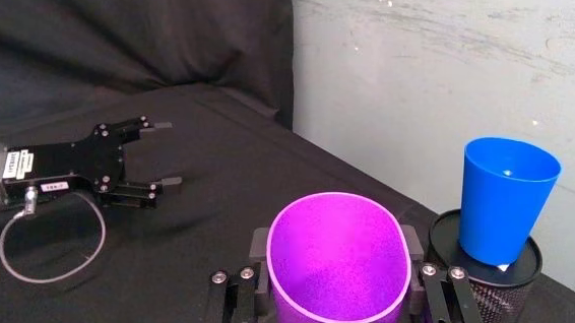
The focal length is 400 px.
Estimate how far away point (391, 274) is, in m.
0.154
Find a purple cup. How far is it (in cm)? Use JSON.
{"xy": [338, 257], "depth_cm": 16.9}
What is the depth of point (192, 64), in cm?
83.1
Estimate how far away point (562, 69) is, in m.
0.586
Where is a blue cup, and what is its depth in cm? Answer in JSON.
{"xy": [496, 224], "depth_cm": 28.0}
